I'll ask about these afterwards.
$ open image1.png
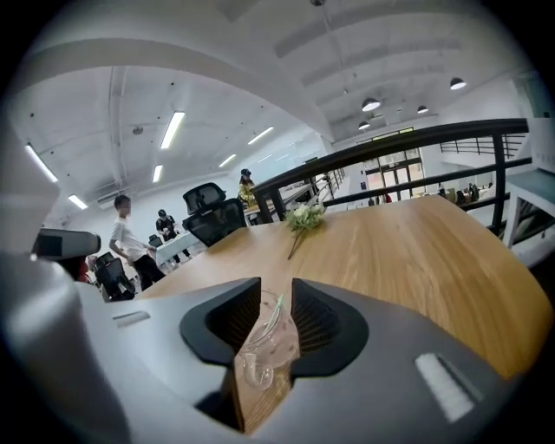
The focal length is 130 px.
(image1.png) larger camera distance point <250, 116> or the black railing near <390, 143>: point <250, 116>
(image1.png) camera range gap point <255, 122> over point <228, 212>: 3.39 meters
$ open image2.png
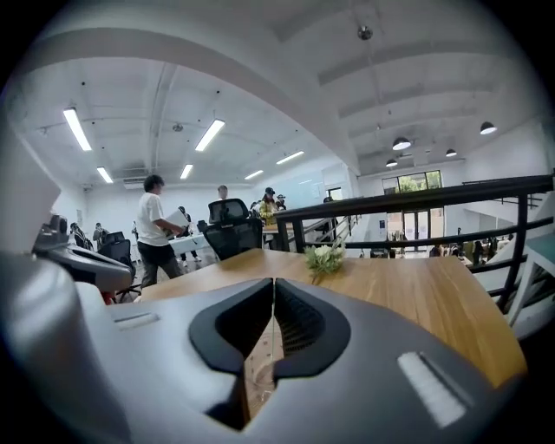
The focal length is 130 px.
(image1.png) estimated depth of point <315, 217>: 0.53 meters
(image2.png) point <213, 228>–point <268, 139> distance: 4.48 meters
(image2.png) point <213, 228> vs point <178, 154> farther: point <178, 154>
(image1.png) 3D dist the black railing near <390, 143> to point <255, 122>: 5.41 meters
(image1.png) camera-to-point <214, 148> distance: 5.12 meters
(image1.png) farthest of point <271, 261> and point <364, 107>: point <364, 107>
